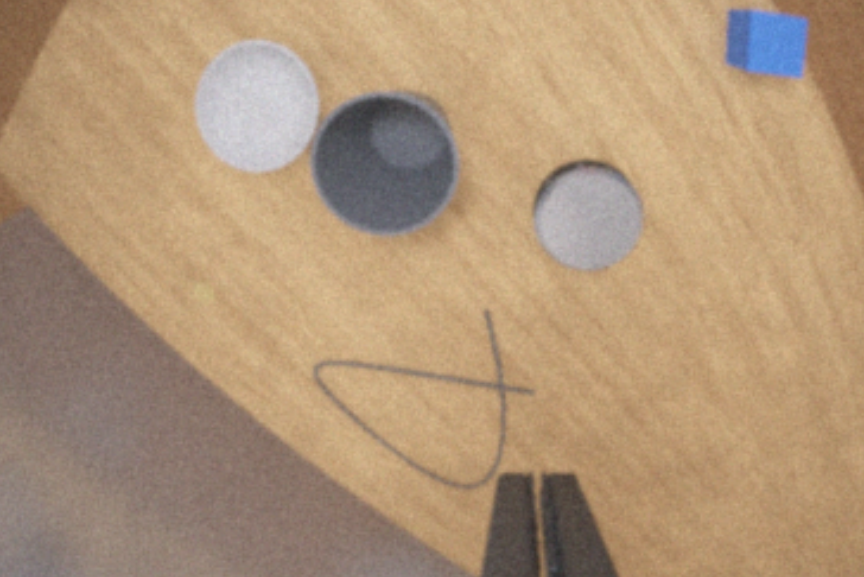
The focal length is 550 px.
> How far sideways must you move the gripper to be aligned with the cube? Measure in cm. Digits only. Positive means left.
-17.7
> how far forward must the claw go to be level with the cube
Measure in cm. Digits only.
28.5
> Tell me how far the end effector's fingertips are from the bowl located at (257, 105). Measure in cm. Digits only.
39.0
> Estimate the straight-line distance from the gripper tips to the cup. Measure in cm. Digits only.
34.2
